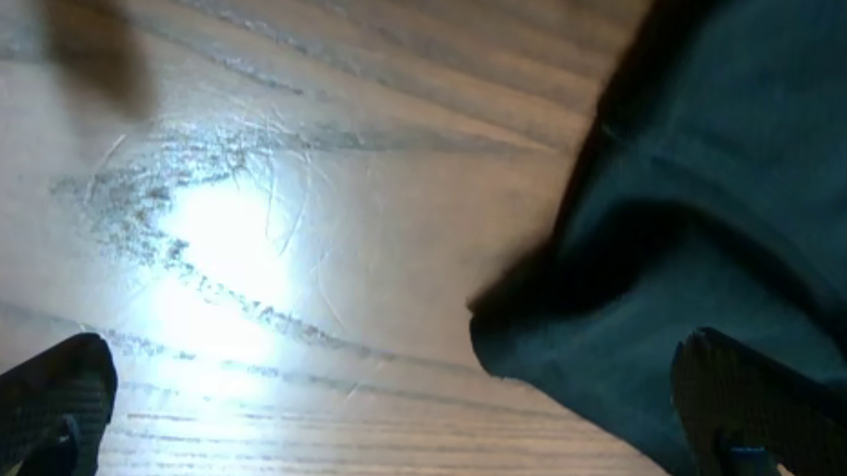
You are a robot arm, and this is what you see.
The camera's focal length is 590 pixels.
what sideways move puts the gripper in line with the dark cloth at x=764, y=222?
=> 11.7 cm right
